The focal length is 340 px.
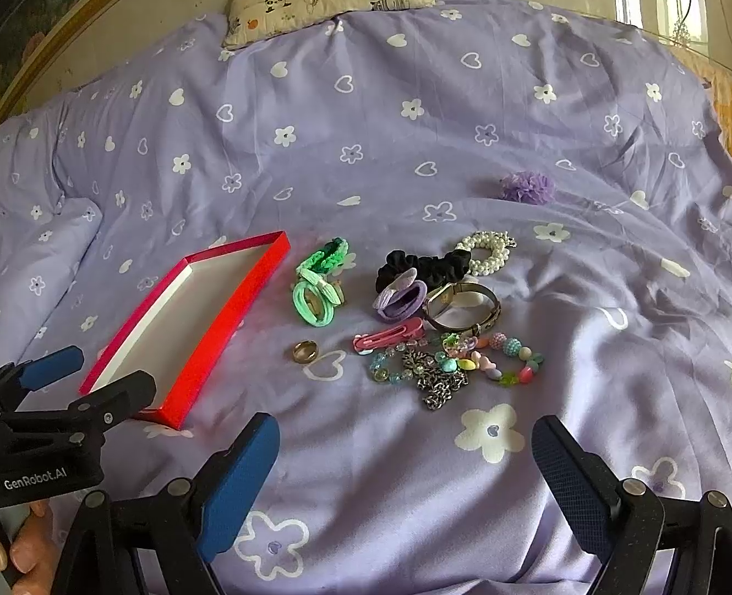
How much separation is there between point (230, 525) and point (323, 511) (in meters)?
0.109

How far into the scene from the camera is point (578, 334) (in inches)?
7.96

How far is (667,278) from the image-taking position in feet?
0.776

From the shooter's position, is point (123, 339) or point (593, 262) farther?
point (123, 339)

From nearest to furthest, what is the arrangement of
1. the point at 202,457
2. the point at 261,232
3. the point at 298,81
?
the point at 202,457, the point at 261,232, the point at 298,81

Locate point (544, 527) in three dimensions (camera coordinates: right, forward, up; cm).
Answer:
(8.8, 12.5, -11.6)

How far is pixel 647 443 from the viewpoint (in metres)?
0.140

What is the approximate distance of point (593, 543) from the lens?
2.03 inches

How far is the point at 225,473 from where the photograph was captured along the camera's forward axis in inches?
2.94

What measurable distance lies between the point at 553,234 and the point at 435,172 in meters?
0.238

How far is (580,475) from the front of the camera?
0.213ft

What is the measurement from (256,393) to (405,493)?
0.482 ft

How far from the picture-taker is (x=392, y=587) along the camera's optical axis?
0.125 metres

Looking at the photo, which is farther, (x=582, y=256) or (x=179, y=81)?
(x=179, y=81)

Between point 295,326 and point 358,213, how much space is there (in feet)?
0.666

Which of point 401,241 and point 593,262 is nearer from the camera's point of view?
point 593,262

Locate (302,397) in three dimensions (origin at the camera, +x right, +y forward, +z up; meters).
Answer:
(-0.047, 0.237, -0.072)

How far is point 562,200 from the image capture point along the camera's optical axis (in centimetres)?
39.8

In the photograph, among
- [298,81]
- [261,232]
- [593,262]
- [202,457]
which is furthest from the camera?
[298,81]

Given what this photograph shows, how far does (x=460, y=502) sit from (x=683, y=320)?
0.238 meters

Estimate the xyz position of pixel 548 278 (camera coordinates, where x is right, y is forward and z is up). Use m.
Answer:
(0.168, 0.283, 0.020)

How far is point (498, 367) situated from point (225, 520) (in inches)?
7.92

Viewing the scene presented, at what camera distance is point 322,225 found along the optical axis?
0.456 metres
